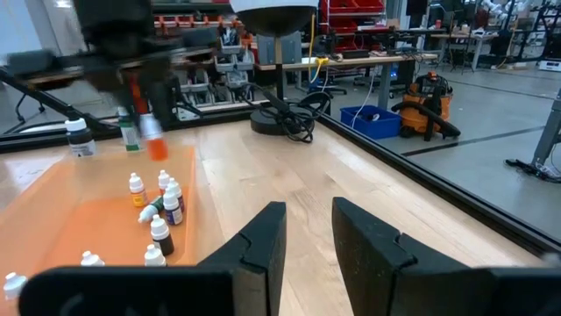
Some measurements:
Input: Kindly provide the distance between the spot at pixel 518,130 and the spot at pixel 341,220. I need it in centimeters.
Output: roughly 354.7cm
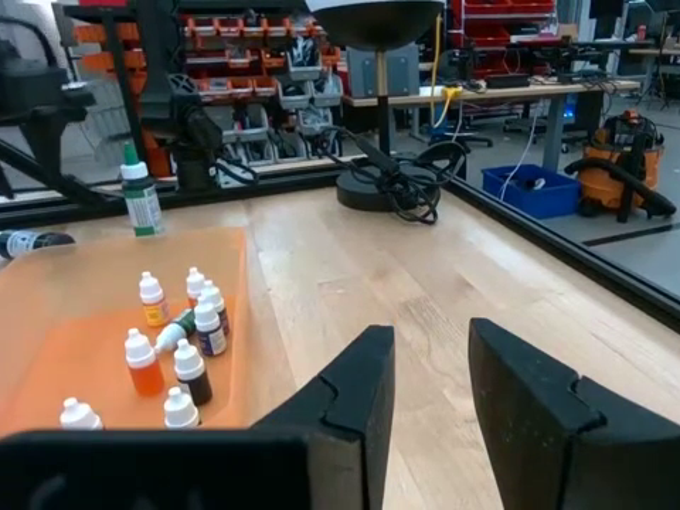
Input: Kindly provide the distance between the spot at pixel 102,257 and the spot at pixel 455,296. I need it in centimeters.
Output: roughly 31.3cm
